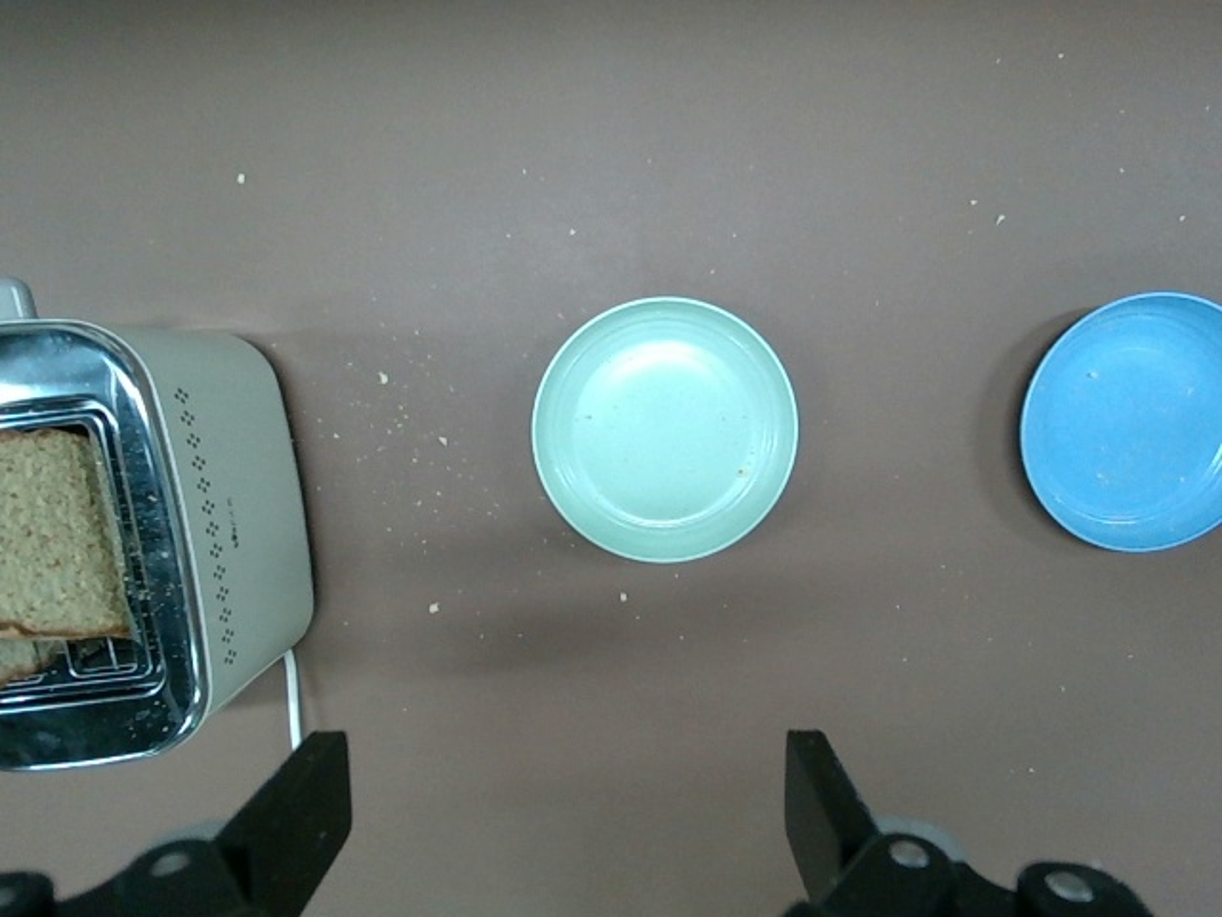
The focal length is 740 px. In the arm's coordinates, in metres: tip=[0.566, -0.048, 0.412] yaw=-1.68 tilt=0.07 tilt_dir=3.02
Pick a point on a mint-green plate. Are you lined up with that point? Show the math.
Mint-green plate: pixel (663, 430)
Going straight down, the gripper lands at: (604, 461)
Gap right in the picture ≈ 0.045 m
Gap up in the picture ≈ 0.023 m
Picture right, in the arm's axes = (cos(yaw), sin(yaw)) = (cos(-1.68), sin(-1.68)) = (-0.109, -0.994)
Picture up, in the arm's axes = (-sin(yaw), cos(yaw)) = (0.994, -0.109)
Move = gap right × picture right + gap up × picture up = 0.045 × (-0.109, -0.994) + 0.023 × (0.994, -0.109) = (0.018, -0.047) m
Goal = tip + move = (0.566, -0.048) + (0.018, -0.047) = (0.584, -0.095) m
Length of the move = √(0.018² + (-0.047)²) = 0.050 m
Lined up (within 0.02 m)? 0.050 ≥ 0.02, so no
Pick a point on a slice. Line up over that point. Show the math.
Slice: pixel (62, 572)
Going straight down, the gripper lands at: (604, 461)
Gap right in the picture ≈ -0.283 m
Gap up in the picture ≈ -0.024 m
Picture right, in the arm's axes = (cos(yaw), sin(yaw)) = (cos(-1.68), sin(-1.68)) = (-0.109, -0.994)
Picture up, in the arm's axes = (-sin(yaw), cos(yaw)) = (0.994, -0.109)
Move = gap right × picture right + gap up × picture up = -0.283 × (-0.109, -0.994) + (-0.024) × (0.994, -0.109) = (0.007, 0.284) m
Goal = tip + move = (0.566, -0.048) + (0.007, 0.284) = (0.573, 0.236) m
Length of the move = √(0.007² + 0.284²) = 0.284 m
Lined up already (within 0.02 m)? 0.284 ≥ 0.02, so no
